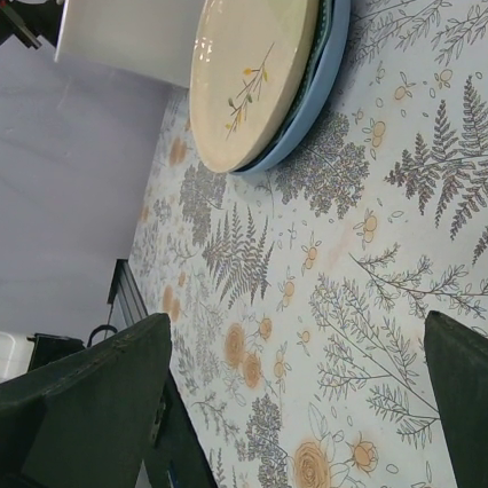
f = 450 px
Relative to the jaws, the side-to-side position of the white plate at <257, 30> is 35 millimeters left.
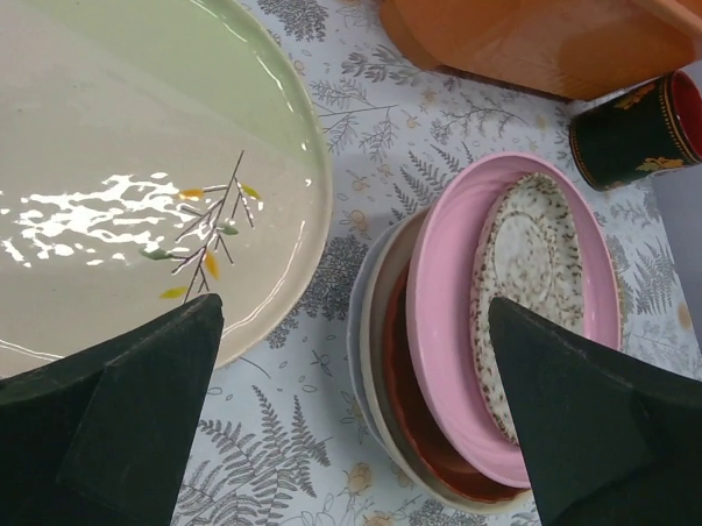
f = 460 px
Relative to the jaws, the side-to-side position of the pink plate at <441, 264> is 48 millimeters right.
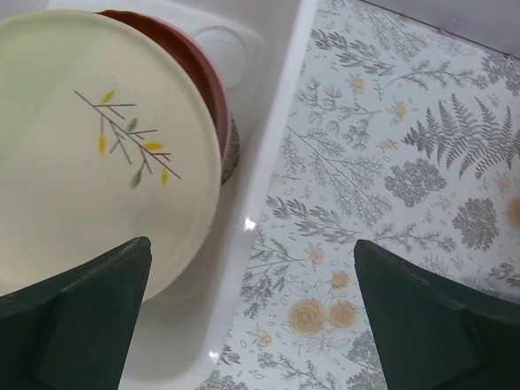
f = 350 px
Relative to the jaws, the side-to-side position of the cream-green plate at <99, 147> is 107 millimeters left.
